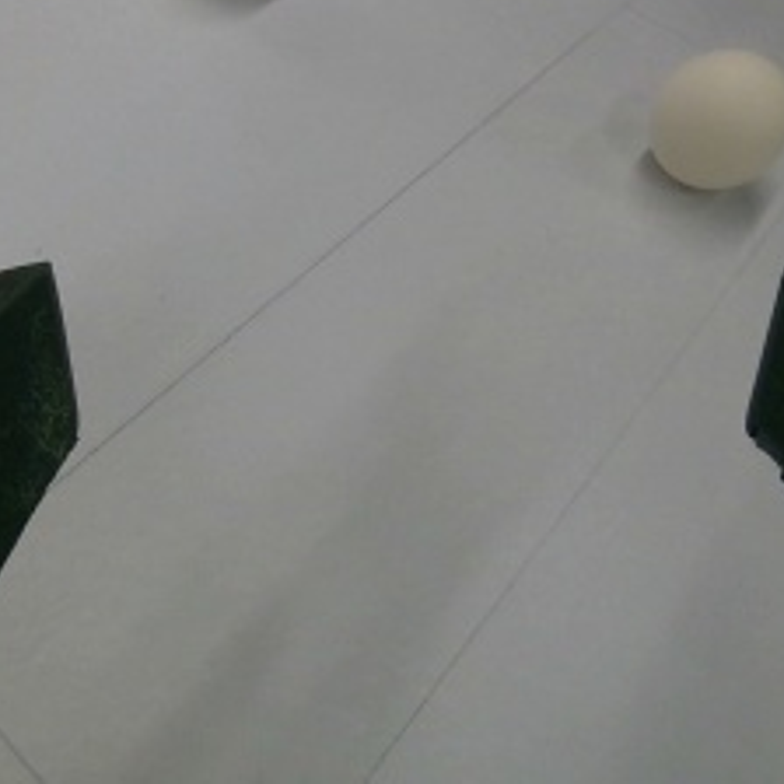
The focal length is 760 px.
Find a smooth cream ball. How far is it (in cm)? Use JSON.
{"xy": [726, 99], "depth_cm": 21.1}
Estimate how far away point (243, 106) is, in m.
0.243
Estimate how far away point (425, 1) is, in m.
0.282
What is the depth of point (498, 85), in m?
0.259
